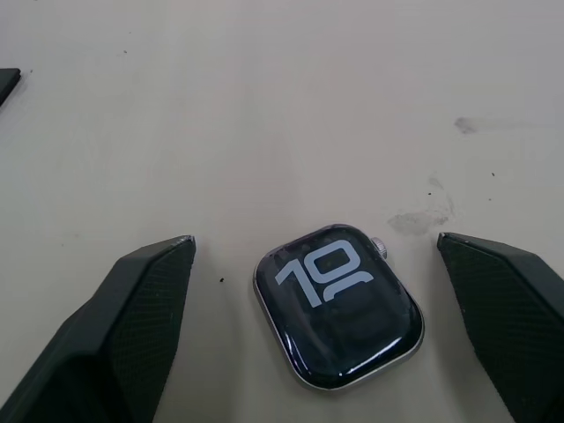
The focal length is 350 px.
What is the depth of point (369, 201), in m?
0.116
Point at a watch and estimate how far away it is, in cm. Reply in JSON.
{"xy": [337, 304], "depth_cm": 8.7}
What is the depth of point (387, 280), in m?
0.090
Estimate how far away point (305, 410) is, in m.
0.083
